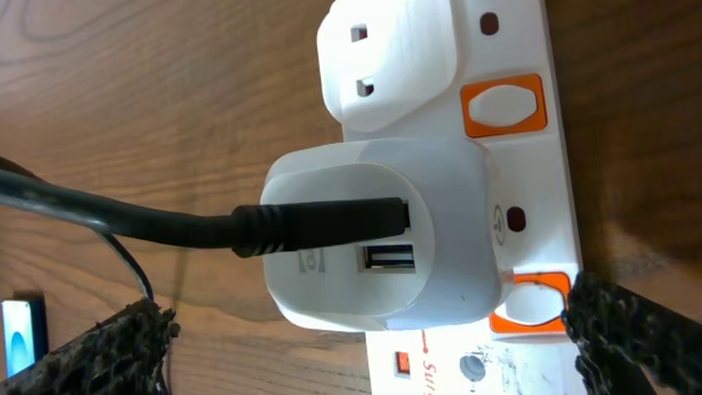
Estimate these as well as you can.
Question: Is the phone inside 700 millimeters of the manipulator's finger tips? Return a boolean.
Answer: true

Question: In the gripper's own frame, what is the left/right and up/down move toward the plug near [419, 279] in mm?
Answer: right by 15 millimeters, up by 14 millimeters

